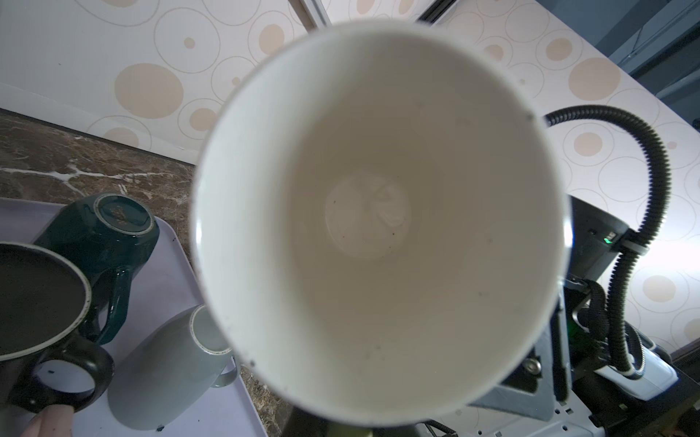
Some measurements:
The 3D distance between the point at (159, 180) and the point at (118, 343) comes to 29.8 centimetres.
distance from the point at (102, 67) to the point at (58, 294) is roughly 38.4 centimetres
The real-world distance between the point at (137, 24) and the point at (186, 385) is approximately 47.1 centimetres.
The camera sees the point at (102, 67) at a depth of 37.9 centimetres.
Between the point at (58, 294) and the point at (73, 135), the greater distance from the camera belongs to the point at (73, 135).
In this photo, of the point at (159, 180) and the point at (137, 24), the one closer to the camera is the point at (137, 24).
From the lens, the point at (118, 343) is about 26.0 centimetres away.
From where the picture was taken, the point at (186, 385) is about 21.9 centimetres away.
